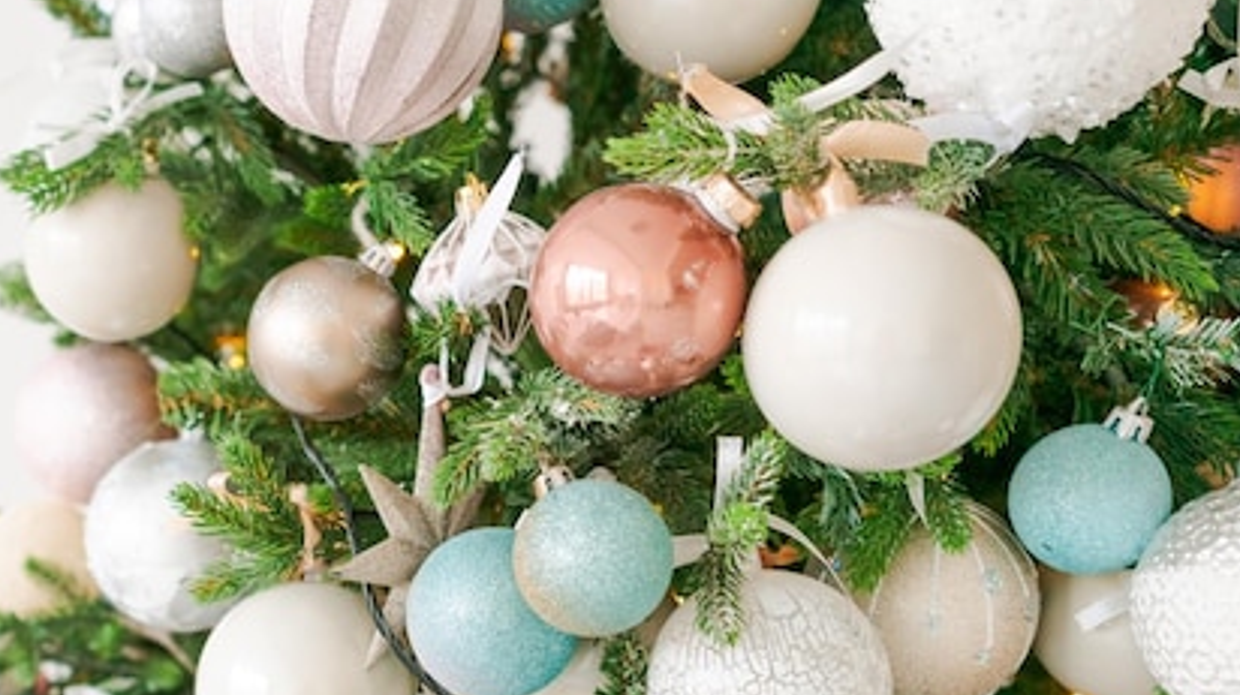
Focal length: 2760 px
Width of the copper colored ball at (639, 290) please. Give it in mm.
For the copper colored ball at (639, 290), the width is 76 millimeters.
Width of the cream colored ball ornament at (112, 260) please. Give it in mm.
For the cream colored ball ornament at (112, 260), the width is 65 millimeters.
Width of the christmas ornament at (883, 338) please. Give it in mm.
For the christmas ornament at (883, 338), the width is 94 millimeters.
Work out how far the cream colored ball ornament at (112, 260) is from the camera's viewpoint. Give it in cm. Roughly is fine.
Measured from the camera, the cream colored ball ornament at (112, 260) is 117 centimeters away.
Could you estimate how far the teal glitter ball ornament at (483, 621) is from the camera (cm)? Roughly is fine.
The teal glitter ball ornament at (483, 621) lies at roughly 101 centimeters from the camera.
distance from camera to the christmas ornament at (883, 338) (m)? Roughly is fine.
The camera sees the christmas ornament at (883, 338) at a depth of 0.93 meters.
